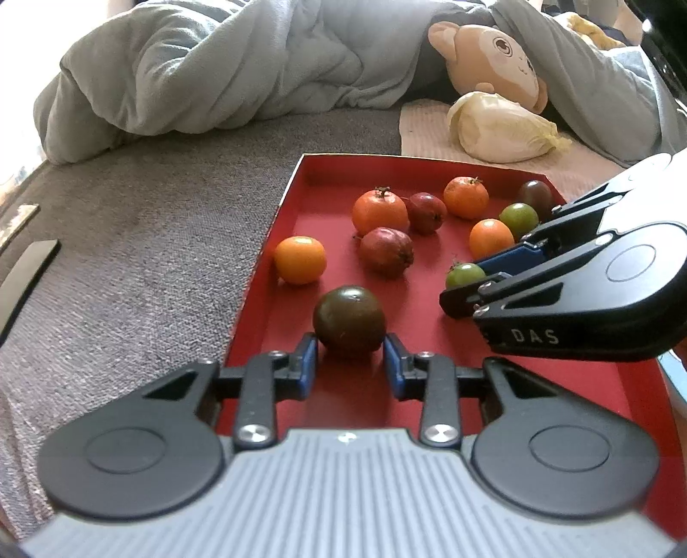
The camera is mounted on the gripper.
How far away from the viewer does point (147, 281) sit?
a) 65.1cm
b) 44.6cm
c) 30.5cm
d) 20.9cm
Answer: d)
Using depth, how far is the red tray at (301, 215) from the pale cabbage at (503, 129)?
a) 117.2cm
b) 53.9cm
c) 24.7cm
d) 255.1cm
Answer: c)
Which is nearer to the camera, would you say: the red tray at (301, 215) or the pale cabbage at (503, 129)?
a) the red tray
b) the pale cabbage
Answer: a)
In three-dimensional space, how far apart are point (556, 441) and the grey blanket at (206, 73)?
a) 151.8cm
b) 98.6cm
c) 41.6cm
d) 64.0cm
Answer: c)
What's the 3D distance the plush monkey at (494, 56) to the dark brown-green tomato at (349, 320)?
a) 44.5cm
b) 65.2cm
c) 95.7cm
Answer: a)
